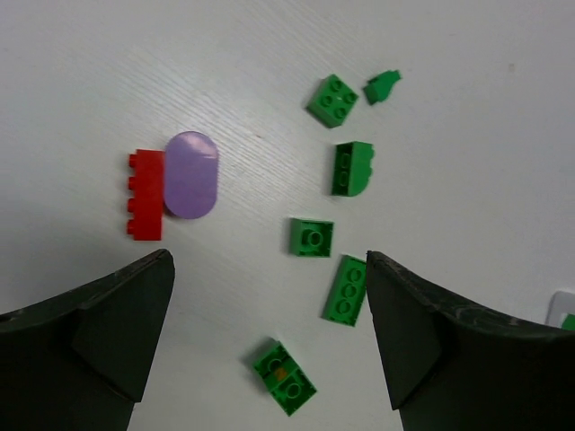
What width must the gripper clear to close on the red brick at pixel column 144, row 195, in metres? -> I'd say 0.021 m.
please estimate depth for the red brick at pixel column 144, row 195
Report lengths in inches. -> It's 9.7 in away.
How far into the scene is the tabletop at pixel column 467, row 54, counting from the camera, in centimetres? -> The depth is 36.7 cm.
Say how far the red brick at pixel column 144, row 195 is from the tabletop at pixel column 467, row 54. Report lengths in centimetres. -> My estimate is 35.3 cm.
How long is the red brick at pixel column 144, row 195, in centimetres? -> 6.3 cm, roughly.
